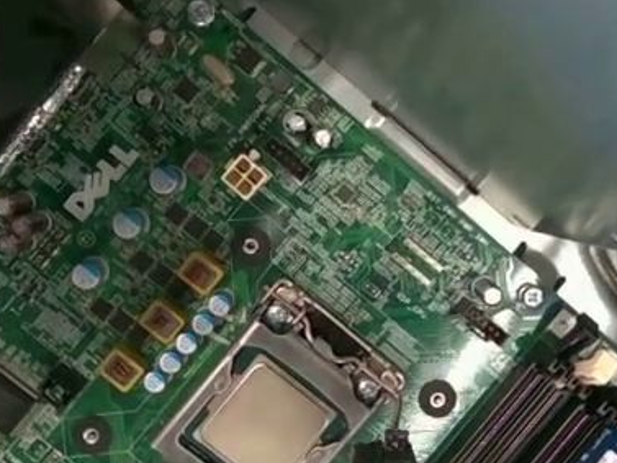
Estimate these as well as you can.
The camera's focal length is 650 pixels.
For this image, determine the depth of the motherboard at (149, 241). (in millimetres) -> 197mm
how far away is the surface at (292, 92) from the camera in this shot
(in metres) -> 0.194m
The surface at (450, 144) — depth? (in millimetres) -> 174mm
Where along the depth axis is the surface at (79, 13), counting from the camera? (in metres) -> 0.162m
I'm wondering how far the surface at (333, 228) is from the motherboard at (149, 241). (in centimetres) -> 5.5cm
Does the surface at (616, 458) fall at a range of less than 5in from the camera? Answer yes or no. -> no
